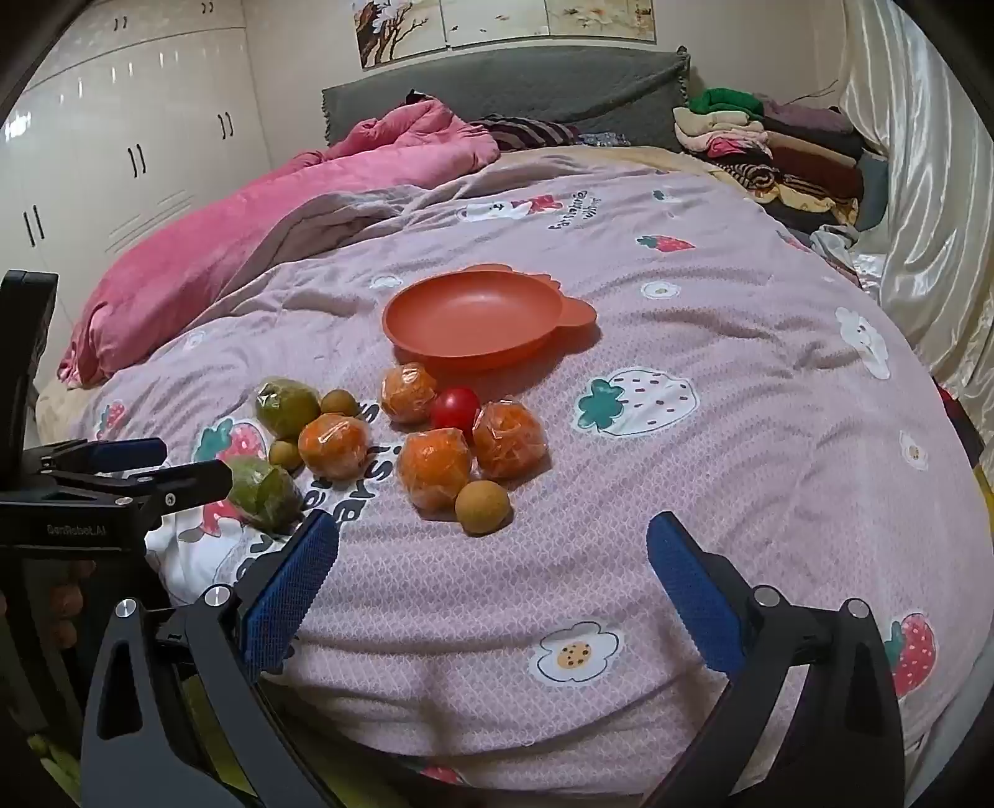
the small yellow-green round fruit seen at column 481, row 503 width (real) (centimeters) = 2.5
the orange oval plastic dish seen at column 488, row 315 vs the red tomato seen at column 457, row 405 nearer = red tomato
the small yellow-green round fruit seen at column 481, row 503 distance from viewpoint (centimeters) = 17.2
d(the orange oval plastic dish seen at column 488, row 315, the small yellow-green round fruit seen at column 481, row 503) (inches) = 7.1
